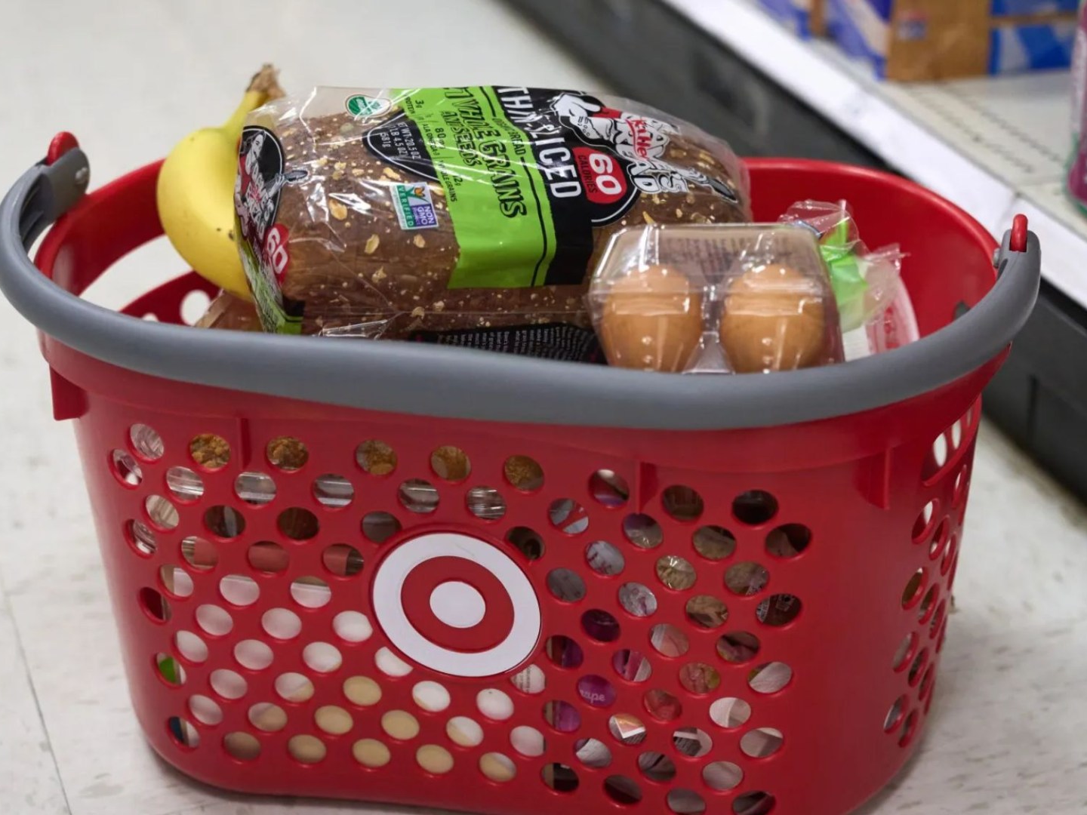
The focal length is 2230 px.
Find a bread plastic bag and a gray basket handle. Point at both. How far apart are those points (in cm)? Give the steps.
Bread plastic bag: pixel (461, 207), depth ~ 107.1 cm
Gray basket handle: pixel (483, 373), depth ~ 100.1 cm
Difference in the image plane ~ 8.2 cm
Depth difference = 107.1 - 100.1 = 7.0 cm
Distance = sqrt(difference in the image plane**2 + depth difference**2) = sqrt(8.2**2 + 7.0**2) = 10.8 cm
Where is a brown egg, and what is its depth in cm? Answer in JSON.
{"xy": [773, 321], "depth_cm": 101.5}
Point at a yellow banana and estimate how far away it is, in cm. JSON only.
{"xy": [210, 193], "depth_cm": 121.6}
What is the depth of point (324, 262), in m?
1.06
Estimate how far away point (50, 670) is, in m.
1.29
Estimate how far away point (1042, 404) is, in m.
1.49
